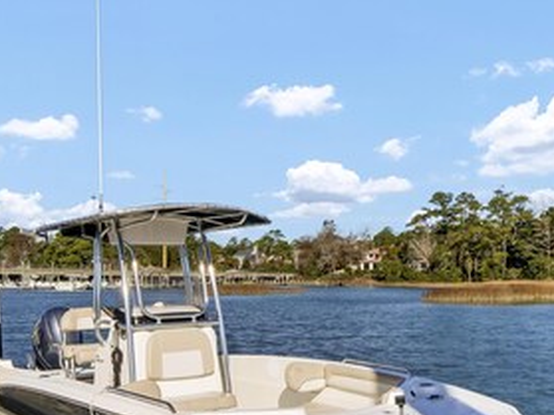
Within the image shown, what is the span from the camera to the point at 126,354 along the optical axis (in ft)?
23.1

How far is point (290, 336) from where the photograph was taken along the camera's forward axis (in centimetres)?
2970

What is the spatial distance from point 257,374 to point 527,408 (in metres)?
7.18

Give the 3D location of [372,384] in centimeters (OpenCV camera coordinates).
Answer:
(99, 187, 692)

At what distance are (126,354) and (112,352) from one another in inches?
8.7

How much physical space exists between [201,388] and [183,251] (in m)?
1.92

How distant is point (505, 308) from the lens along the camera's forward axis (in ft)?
164

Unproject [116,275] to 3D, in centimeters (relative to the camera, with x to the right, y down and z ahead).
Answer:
(-199, 85, 812)

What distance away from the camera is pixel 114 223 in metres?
7.49

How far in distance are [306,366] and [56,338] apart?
390 centimetres

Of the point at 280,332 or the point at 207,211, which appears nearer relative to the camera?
the point at 207,211

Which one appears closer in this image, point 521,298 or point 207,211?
point 207,211

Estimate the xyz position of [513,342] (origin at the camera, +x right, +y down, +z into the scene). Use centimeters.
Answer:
(890, 518, 2536)

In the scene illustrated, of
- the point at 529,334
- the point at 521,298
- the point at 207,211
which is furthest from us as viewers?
the point at 521,298

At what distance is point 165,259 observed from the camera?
7.95 metres

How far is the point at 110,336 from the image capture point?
7340 mm

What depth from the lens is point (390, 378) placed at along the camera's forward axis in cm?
675

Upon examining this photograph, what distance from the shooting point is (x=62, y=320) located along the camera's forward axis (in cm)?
919

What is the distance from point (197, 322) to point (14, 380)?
2437mm

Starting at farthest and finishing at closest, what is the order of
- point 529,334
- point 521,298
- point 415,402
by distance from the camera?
point 521,298
point 529,334
point 415,402

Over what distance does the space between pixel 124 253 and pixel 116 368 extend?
141cm

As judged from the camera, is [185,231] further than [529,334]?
No

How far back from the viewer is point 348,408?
6.97 meters
